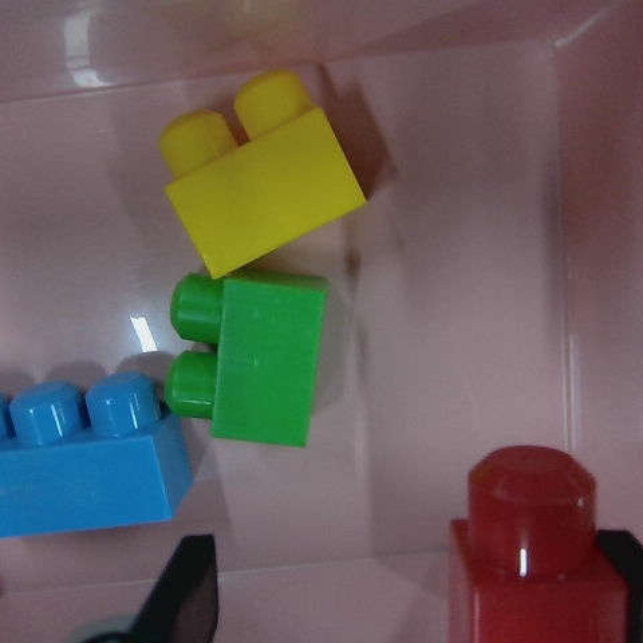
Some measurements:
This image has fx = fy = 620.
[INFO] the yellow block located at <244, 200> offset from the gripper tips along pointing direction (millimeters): 67
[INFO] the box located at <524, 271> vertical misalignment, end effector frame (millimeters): 69 up
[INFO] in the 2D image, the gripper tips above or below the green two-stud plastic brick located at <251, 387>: below
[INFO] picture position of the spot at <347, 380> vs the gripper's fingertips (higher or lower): higher
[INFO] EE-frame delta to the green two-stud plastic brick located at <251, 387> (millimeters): 52 to the left, 26 up and 75 forward
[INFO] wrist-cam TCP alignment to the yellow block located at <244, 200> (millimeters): 52 to the left and 94 up
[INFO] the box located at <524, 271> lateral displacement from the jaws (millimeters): 56 to the right
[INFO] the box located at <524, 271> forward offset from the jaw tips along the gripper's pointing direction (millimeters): 104
